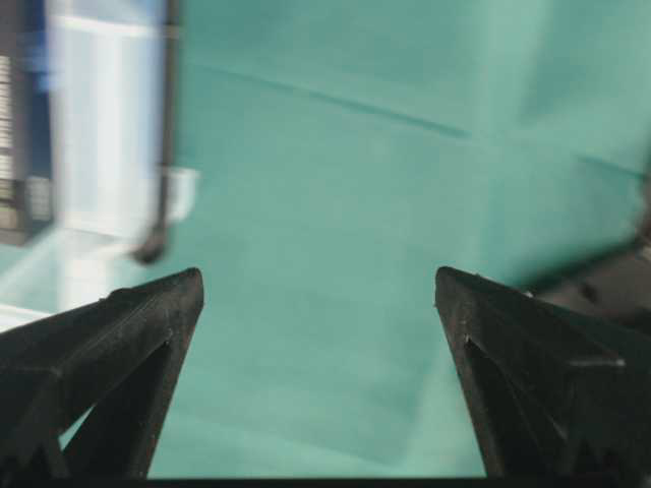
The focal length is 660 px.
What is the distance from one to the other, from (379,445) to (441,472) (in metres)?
0.048

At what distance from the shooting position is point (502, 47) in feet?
1.136

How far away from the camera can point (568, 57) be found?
34.4 cm

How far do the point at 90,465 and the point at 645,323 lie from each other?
348mm

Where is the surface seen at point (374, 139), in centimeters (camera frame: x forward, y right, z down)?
(37.4, 3.0, -6.4)

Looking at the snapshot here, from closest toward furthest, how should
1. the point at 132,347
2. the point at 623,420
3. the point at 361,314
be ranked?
the point at 623,420 < the point at 132,347 < the point at 361,314

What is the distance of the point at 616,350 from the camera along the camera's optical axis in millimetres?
98

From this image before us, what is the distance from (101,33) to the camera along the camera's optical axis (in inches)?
8.58

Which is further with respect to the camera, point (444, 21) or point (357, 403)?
point (357, 403)

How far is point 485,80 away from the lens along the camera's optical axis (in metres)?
0.354

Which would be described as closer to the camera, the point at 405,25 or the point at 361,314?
the point at 405,25

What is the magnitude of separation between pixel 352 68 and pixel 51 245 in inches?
7.11

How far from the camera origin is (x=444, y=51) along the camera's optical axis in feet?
1.152

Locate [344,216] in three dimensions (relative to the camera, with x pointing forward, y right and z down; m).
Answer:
(0.394, 0.013, -0.022)

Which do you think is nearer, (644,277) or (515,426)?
(515,426)

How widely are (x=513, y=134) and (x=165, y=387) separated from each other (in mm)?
279

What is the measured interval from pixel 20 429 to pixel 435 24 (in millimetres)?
315

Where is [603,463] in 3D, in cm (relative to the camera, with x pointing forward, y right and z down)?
(8.5, 3.6, 2.7)

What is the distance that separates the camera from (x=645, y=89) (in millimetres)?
345

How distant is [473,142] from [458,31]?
0.061m

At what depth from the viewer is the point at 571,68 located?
346 mm

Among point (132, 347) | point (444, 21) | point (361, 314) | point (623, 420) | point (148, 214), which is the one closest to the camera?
point (623, 420)

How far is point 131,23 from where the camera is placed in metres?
0.217
